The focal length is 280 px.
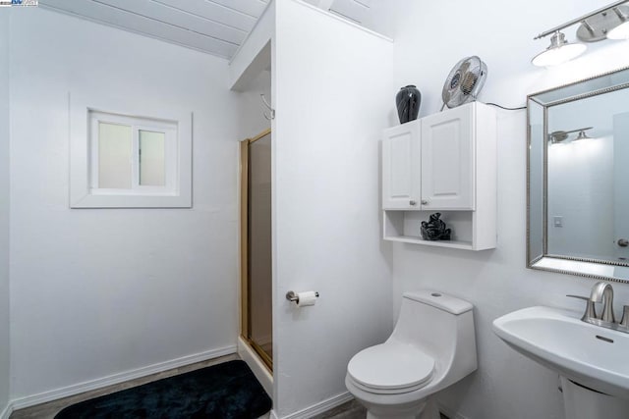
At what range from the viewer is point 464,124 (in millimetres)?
1363

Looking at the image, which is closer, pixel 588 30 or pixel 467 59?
pixel 588 30

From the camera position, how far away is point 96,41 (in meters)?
1.99

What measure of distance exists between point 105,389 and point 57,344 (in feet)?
1.47

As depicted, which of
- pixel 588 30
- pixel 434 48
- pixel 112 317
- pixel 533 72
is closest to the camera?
pixel 588 30

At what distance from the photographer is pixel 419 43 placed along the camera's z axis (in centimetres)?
181

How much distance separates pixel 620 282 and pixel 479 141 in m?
0.76

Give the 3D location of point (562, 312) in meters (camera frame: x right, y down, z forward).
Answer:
(1.03, 0.43, 1.17)

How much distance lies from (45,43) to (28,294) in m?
1.65

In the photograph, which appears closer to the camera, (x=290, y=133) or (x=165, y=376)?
(x=290, y=133)

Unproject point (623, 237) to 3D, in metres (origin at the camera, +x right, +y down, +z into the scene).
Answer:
(1.18, 0.11, 1.07)

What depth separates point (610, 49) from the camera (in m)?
1.08

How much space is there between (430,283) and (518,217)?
639mm

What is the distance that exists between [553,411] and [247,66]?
2.60m

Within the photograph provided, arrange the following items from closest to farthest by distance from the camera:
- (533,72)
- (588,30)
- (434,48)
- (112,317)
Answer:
(588,30) < (533,72) < (434,48) < (112,317)

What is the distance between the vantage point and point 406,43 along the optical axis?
190 centimetres

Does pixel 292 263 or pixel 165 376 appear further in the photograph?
pixel 165 376

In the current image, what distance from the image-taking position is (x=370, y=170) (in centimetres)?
190

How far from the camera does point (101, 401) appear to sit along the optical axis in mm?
1836

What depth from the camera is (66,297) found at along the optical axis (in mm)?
1910

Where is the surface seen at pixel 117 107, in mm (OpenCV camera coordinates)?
(-1434, -744, 2047)

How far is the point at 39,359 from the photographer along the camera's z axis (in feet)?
6.04

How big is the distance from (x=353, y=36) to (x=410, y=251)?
1465mm
